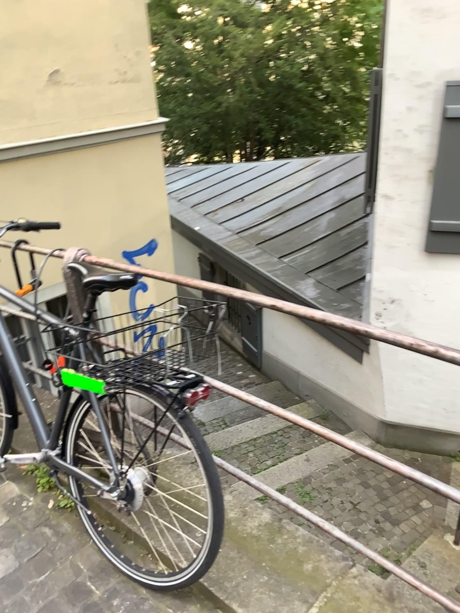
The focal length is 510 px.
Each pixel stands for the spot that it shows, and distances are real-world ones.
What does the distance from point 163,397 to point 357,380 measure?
146 inches

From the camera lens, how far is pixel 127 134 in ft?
14.8

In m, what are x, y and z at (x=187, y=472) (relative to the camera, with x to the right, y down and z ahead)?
(-0.18, 0.69, 2.11)

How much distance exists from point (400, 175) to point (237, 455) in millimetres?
2792

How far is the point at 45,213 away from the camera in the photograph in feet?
13.6

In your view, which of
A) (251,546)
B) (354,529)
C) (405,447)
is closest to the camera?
(251,546)

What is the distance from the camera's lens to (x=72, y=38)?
13.0ft

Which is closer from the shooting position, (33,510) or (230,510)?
(230,510)

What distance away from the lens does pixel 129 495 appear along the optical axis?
1685 mm

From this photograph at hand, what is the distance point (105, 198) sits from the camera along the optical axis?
4559 mm

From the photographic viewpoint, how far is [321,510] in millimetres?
4012

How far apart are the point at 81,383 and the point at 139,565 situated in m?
0.75

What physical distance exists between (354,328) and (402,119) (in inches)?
117

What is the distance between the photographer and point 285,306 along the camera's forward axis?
126 centimetres

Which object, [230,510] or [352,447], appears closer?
[352,447]

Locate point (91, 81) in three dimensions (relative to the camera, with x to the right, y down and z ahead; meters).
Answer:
(-1.14, -1.82, 4.14)

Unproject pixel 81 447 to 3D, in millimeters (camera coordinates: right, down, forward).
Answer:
(-630, 603, 2141)

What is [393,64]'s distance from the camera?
3.45 metres

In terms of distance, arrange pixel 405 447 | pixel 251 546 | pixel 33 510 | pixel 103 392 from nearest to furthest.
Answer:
1. pixel 103 392
2. pixel 251 546
3. pixel 33 510
4. pixel 405 447

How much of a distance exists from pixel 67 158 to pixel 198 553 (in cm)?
345

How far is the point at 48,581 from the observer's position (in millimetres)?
1723

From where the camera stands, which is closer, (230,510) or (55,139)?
(230,510)

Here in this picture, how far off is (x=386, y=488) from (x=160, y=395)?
3398 mm
